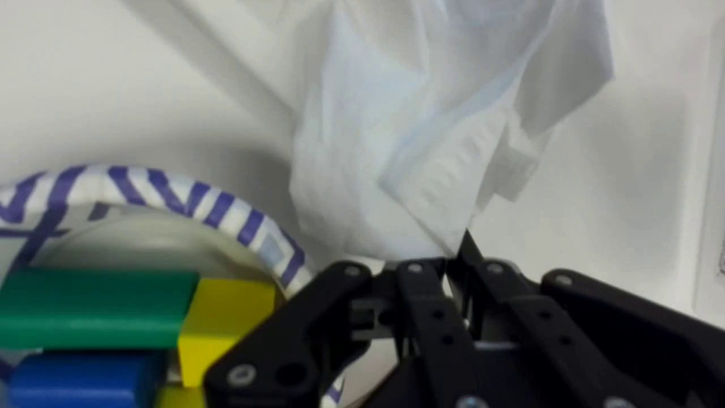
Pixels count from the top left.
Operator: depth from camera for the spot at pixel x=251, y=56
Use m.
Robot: 0.148 metres
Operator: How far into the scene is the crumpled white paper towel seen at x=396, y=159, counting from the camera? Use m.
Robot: 0.130 metres
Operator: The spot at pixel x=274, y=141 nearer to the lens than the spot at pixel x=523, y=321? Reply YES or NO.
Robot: NO
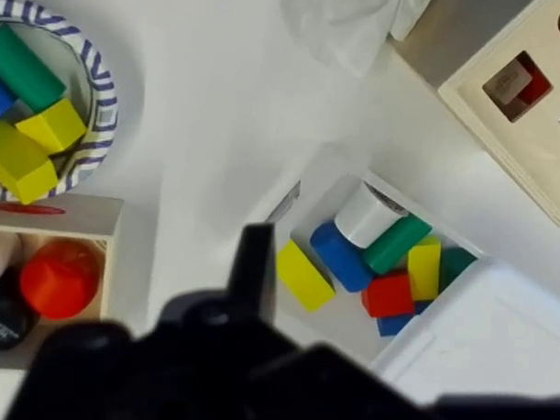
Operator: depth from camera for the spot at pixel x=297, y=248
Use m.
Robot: 0.565 metres
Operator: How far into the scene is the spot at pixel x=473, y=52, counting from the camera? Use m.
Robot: 0.403 metres
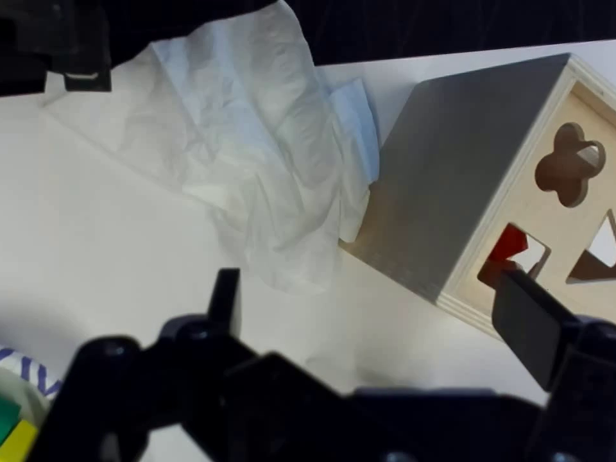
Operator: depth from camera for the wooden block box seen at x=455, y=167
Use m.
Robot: 0.291 metres
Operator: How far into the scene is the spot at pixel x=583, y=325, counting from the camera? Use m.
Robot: 0.120 metres
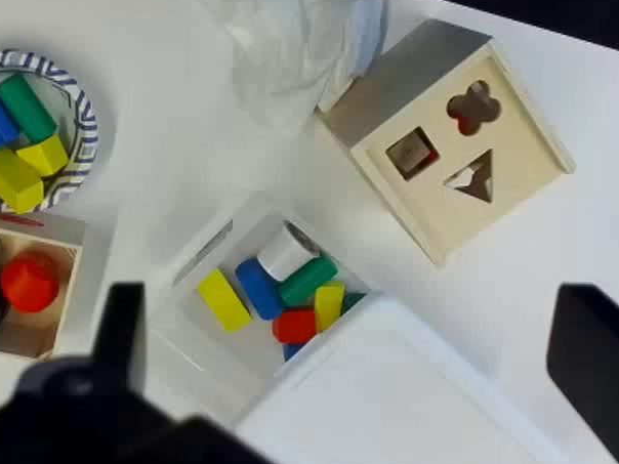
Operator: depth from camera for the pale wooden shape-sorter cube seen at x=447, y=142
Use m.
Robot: 0.644 metres
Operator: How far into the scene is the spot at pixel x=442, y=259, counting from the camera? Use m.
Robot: 0.669 metres
